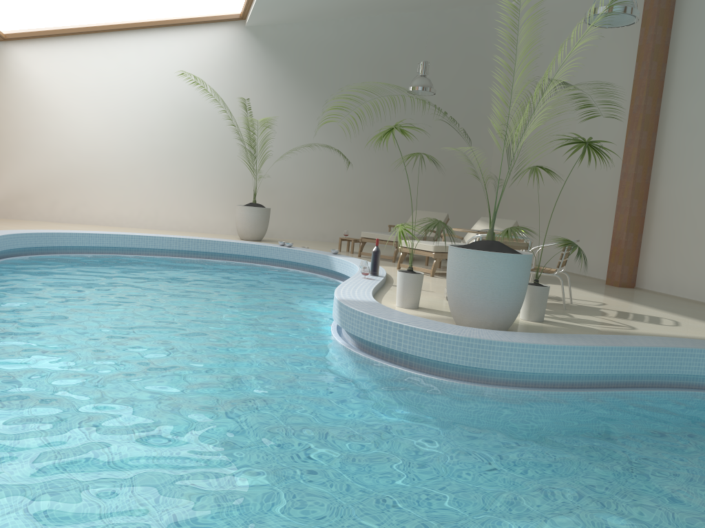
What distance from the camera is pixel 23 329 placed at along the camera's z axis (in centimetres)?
457

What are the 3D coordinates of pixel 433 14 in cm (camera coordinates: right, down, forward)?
(173, -533, 1304)

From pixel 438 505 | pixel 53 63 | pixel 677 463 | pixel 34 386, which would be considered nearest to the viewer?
pixel 438 505

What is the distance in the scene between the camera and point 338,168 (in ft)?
42.3

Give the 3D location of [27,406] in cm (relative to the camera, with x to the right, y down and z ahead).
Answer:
(-165, 72, 309)

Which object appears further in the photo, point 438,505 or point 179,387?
point 179,387

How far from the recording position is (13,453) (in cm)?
257

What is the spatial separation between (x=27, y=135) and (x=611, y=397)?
11.0m

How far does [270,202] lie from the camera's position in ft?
41.4

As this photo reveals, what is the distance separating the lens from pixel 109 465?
253 cm

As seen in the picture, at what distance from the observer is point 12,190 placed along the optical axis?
11303mm

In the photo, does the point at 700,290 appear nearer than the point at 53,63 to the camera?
Yes

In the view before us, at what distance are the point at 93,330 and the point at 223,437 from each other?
7.58 feet

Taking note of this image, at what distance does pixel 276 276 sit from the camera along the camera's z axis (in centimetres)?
878

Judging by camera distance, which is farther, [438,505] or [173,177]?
[173,177]

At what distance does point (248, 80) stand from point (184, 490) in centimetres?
1090

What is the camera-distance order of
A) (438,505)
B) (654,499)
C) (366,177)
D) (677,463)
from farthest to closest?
(366,177) → (677,463) → (654,499) → (438,505)

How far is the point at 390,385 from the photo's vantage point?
13.2ft

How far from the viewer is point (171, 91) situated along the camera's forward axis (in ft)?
38.8

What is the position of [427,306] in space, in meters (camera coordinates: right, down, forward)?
(0.70, 0.41, 5.75)

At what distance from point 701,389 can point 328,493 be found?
11.6 ft

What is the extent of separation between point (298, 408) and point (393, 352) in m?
1.33

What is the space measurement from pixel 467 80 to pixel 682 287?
273 inches
